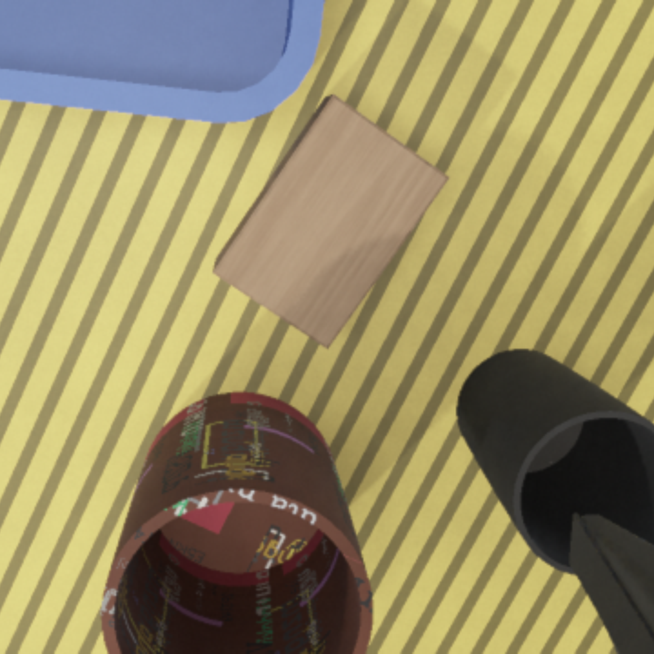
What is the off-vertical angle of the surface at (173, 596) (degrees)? Approximately 1°
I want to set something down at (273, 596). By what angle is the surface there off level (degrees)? Approximately 89°
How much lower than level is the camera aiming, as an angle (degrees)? Approximately 77°
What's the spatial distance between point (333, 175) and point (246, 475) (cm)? Approximately 7 centimetres
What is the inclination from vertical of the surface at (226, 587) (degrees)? Approximately 1°
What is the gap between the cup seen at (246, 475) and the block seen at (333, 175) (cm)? Approximately 2 centimetres
